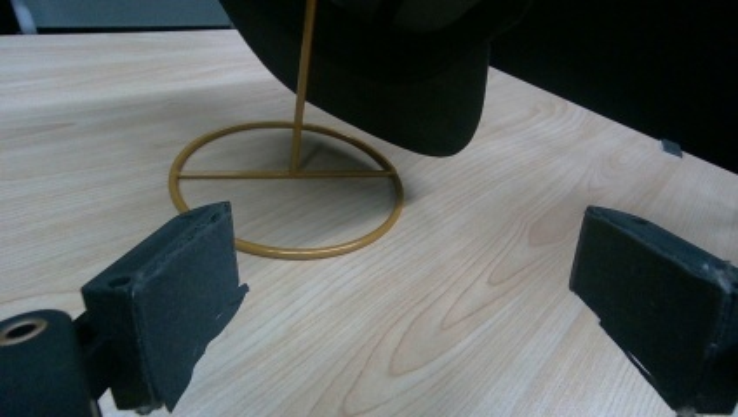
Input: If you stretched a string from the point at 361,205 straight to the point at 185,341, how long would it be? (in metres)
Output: approximately 0.196 m
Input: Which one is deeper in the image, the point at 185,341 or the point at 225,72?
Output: the point at 225,72
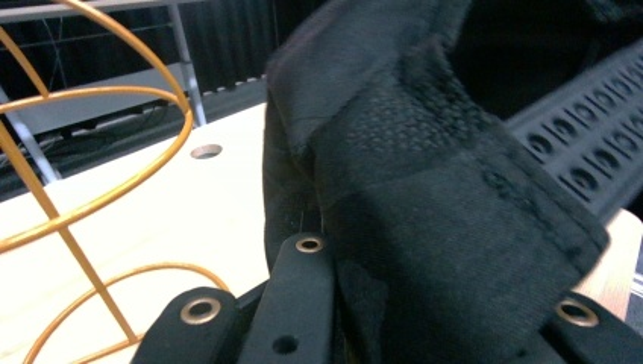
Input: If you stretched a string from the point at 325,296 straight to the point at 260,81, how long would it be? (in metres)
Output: approximately 2.744 m
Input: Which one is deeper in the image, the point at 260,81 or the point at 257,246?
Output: the point at 260,81
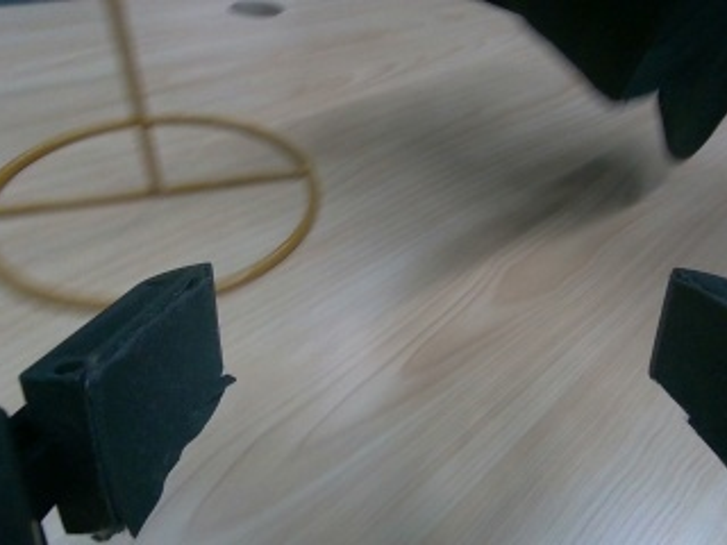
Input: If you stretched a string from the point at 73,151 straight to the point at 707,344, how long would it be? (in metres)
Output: approximately 0.311 m
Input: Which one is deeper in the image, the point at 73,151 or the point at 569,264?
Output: the point at 73,151
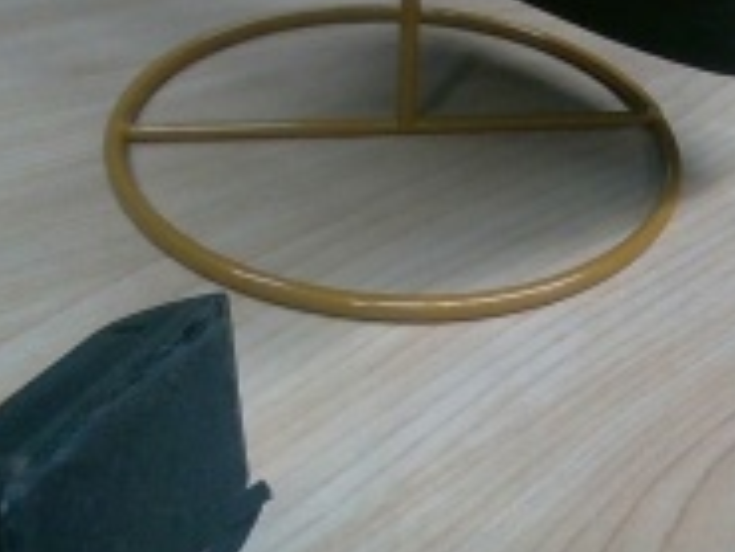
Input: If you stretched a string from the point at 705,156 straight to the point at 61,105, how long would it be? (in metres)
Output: approximately 0.188 m
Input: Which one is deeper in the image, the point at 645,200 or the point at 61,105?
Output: the point at 61,105
